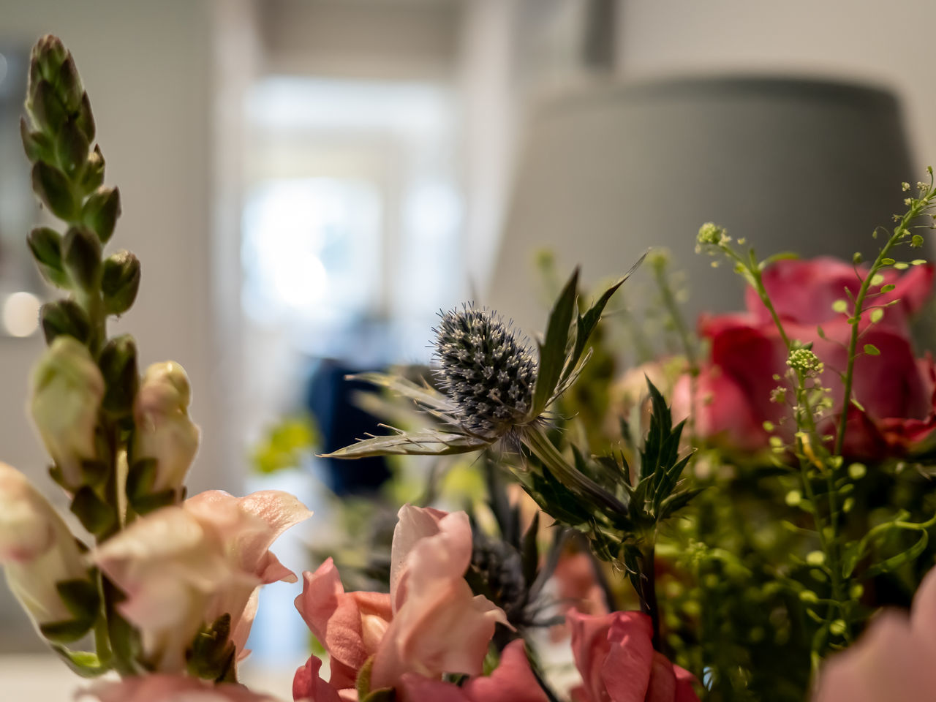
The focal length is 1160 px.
the peach-colored flower at (199, 567) width ... 3.3 centimetres
real distance the green flower bud at (67, 406) to the green sepal at (414, 445) ... 6.3 centimetres
length of the green sepal at (414, 445) ... 3.2 centimetres
the green sepal at (414, 445) real width ... 0.4 centimetres
